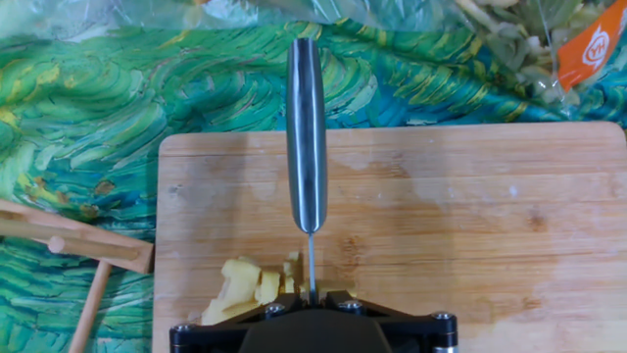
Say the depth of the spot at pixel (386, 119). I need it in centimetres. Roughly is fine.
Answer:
~33 centimeters
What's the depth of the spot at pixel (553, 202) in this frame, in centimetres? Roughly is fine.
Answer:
~30 centimeters
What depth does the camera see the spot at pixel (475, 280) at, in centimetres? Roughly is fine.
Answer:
~29 centimeters
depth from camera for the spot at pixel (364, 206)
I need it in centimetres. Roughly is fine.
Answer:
~30 centimeters
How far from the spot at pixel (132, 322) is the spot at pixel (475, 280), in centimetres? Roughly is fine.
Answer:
~23 centimeters
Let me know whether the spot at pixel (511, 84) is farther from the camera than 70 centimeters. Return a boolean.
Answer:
False
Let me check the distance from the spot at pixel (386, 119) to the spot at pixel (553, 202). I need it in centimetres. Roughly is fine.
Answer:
~13 centimeters
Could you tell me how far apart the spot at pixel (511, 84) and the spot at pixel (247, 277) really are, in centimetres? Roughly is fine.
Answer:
~23 centimeters
